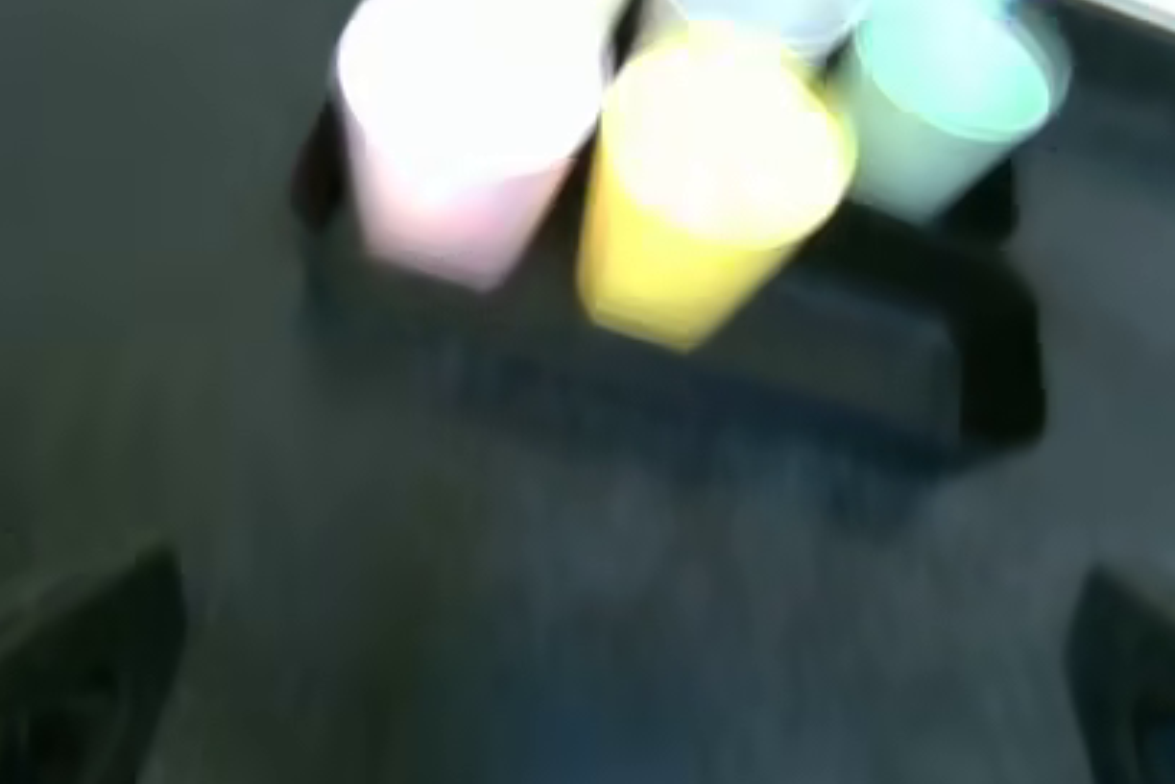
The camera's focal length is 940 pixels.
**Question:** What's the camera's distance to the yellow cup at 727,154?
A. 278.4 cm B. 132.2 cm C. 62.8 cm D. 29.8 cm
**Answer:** D

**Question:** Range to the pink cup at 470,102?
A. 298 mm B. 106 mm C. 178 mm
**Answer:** A

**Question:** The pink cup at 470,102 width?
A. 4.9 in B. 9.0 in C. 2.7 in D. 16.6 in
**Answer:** C

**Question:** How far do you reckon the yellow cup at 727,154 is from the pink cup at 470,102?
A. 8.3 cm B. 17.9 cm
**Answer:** A

